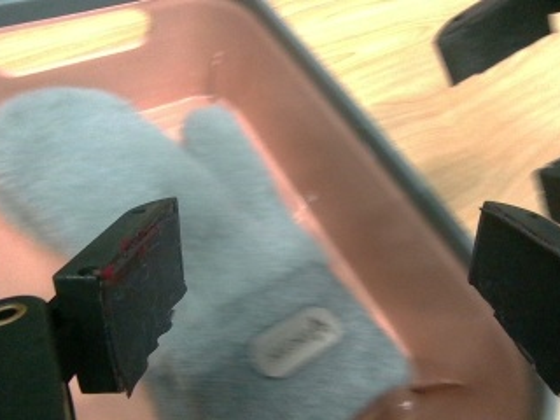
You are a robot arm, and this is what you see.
| viewer distance to pixel (93, 146) (cm) | 17.2 |
| measured depth of pixel (18, 118) (cm) | 17.6 |
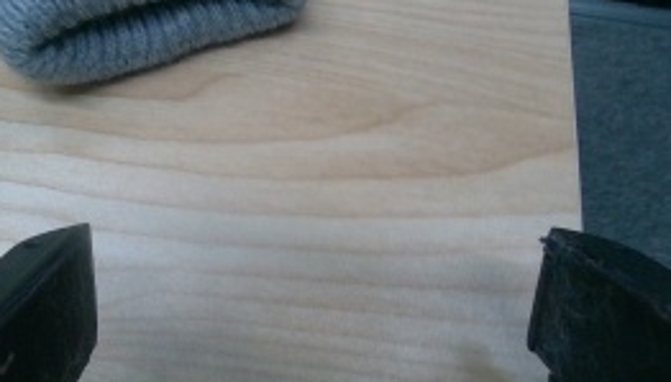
| viewer distance to pixel (280, 308) (cm) | 11.6 |
| measured depth of pixel (557, 157) (cm) | 14.7 |
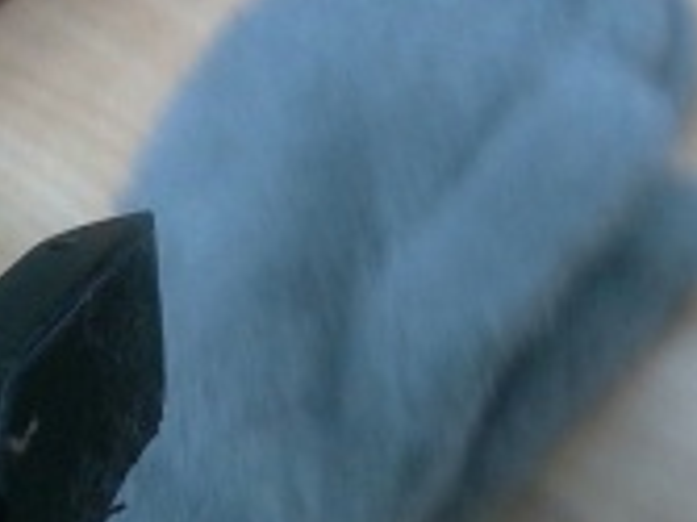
| viewer distance to pixel (619, 390) (cm) | 20.0 |
| measured depth of pixel (444, 22) (cm) | 22.2 |
